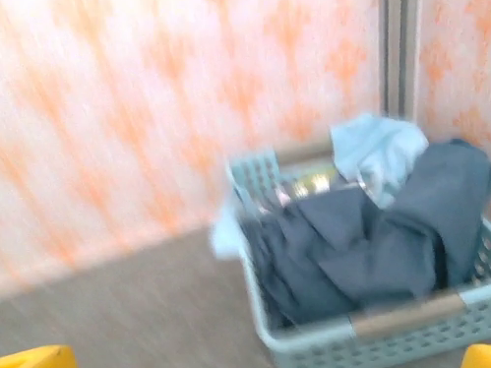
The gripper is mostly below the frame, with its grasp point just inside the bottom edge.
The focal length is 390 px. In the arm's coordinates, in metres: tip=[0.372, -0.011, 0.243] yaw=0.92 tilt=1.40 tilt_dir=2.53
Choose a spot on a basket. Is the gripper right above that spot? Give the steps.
Basket: pixel (392, 344)
Spot straight below the gripper: below the image
Error right in the image ≈ 0.059 m
Error up in the image ≈ 0.130 m
Image right, in the arm's axes = (cos(yaw), sin(yaw)) = (cos(0.92), sin(0.92)) = (0.606, 0.796)
Image up, in the arm's axes = (-sin(yaw), cos(yaw)) = (-0.796, 0.606)
Move = error right × image right + error up × image up = 0.059 × (0.606, 0.796) + 0.130 × (-0.796, 0.606) = (-0.068, 0.126) m
New position = tip + move = (0.372, -0.011) + (-0.068, 0.126) = (0.304, 0.115) m
Length of the move = √((-0.068)² + 0.126²) = 0.143 m
Lined up (within 0.02 m)? 0.143 ≥ 0.02, so no
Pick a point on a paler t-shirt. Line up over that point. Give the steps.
Paler t-shirt: pixel (377, 153)
Spot straight below the gripper: below the image
Error right in the image ≈ 0.102 m
Error up in the image ≈ 0.362 m
Image right, in the arm's axes = (cos(yaw), sin(yaw)) = (cos(0.92), sin(0.92)) = (0.606, 0.796)
Image up, in the arm's axes = (-sin(yaw), cos(yaw)) = (-0.796, 0.606)
Move = error right × image right + error up × image up = 0.102 × (0.606, 0.796) + 0.362 × (-0.796, 0.606) = (-0.226, 0.301) m
New position = tip + move = (0.372, -0.011) + (-0.226, 0.301) = (0.146, 0.290) m
Length of the move = √((-0.226)² + 0.301²) = 0.376 m
Lined up to begin with (within 0.02 m)? 0.376 ≥ 0.02, so no
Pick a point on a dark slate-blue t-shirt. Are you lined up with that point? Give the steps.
Dark slate-blue t-shirt: pixel (372, 251)
Spot straight below the gripper: below the image
Error right in the image ≈ 0.057 m
Error up in the image ≈ 0.176 m
Image right, in the arm's axes = (cos(yaw), sin(yaw)) = (cos(0.92), sin(0.92)) = (0.606, 0.796)
Image up, in the arm's axes = (-sin(yaw), cos(yaw)) = (-0.796, 0.606)
Move = error right × image right + error up × image up = 0.057 × (0.606, 0.796) + 0.176 × (-0.796, 0.606) = (-0.106, 0.152) m
New position = tip + move = (0.372, -0.011) + (-0.106, 0.152) = (0.266, 0.141) m
Length of the move = √((-0.106)² + 0.152²) = 0.185 m
Lined up (within 0.02 m)? 0.185 ≥ 0.02, so no
